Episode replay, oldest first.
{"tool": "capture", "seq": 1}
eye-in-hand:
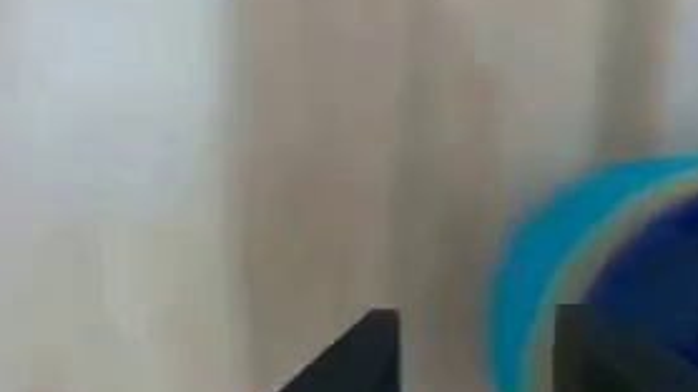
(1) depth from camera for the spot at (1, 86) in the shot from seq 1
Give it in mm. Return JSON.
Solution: {"answer_mm": 190}
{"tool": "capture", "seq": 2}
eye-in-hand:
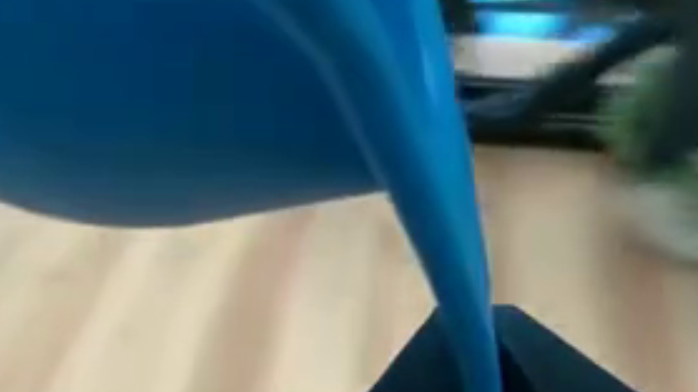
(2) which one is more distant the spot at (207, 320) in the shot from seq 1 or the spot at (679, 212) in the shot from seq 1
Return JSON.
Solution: {"answer": "spot at (207, 320) in the shot from seq 1"}
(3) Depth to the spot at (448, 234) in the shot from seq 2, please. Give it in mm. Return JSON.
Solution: {"answer_mm": 69}
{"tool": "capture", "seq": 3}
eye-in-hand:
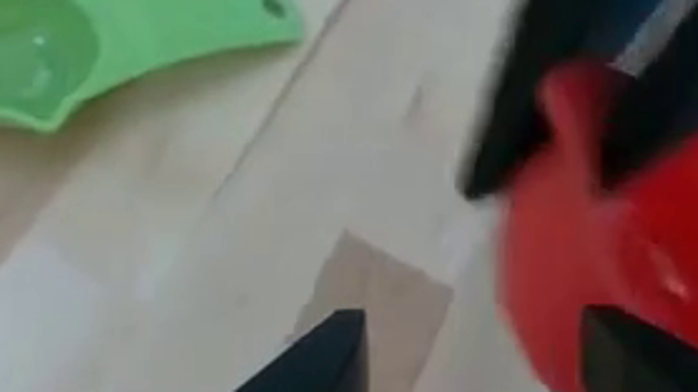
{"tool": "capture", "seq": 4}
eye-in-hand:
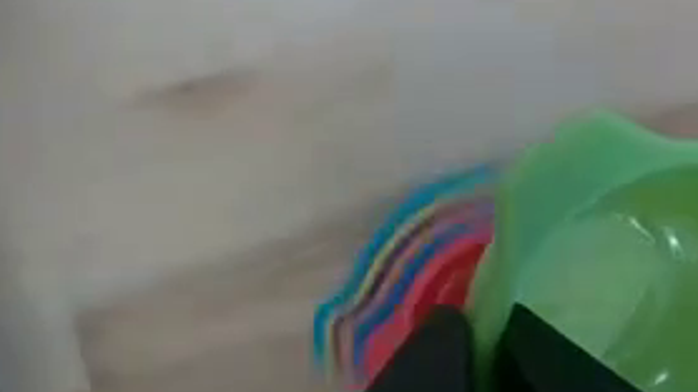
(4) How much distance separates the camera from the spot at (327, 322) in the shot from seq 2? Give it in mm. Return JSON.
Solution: {"answer_mm": 475}
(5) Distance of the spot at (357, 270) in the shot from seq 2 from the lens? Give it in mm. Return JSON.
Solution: {"answer_mm": 514}
